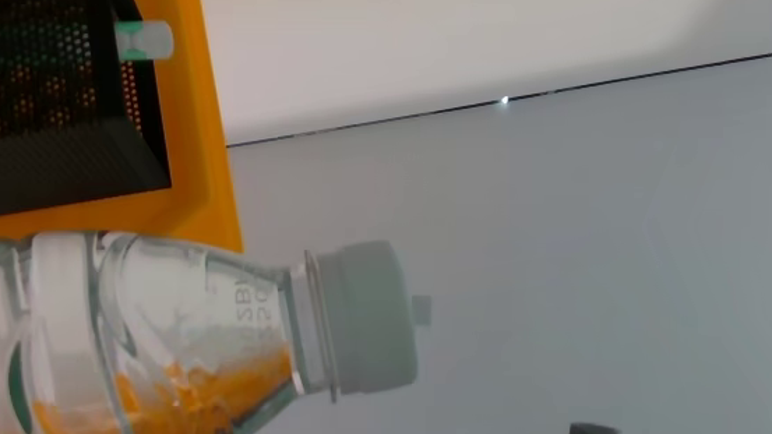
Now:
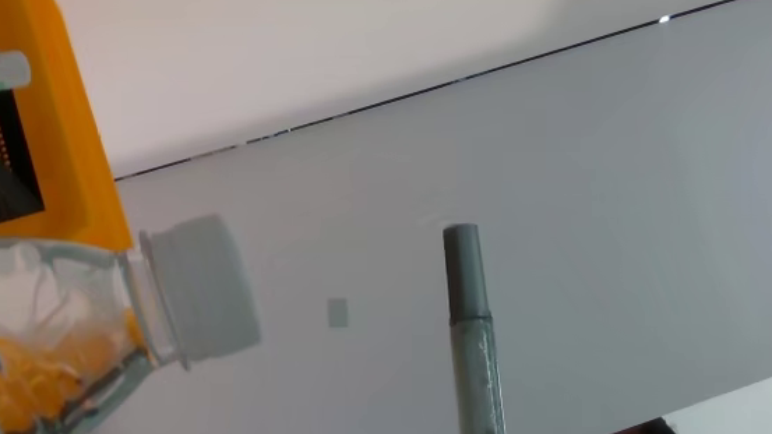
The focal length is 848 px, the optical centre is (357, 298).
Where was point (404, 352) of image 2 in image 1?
[486, 365]
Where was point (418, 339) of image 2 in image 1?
[502, 354]
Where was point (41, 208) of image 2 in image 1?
[168, 185]
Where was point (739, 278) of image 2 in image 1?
out of view
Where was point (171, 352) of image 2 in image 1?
[321, 381]
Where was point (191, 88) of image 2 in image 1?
[311, 71]
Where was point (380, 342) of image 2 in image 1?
[463, 351]
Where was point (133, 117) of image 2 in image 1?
[249, 94]
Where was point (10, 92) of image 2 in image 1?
[151, 63]
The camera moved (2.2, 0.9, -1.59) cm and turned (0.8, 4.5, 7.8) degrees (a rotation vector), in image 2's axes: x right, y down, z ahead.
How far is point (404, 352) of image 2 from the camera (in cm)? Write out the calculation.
In image 1: (486, 365)
Lens distortion: small
With the camera's turn undone = (486, 365) rotated by (-0.8, -4.5, -7.8) degrees = (427, 363)
Parallax in x = 427 - 404 = 23 px
Pixels from centre = 427 - 357 = 70 px
Depth = (focal length * move right - pixels from centre * move ahead) / parallax = (848 * 2.2 - 70 * (-1.59)) / 23 = (1865.6 - (-111.3)) / 23 = 1976.9 / 23 = 86.0 cm
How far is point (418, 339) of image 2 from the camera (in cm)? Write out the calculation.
In image 1: (502, 354)
Lens distortion: small
With the camera's turn undone = (502, 354) rotated by (-0.8, -4.5, -7.8) degrees = (441, 350)
Parallax in x = 441 - 418 = 23 px
Pixels from centre = 441 - 357 = 84 px
Depth = (focal length * move right - pixels from centre * move ahead) / parallax = (848 * 2.2 - 84 * (-1.59)) / 23 = (1865.6 - (-133.56)) / 23 = 1999.16 / 23 = 86.9 cm
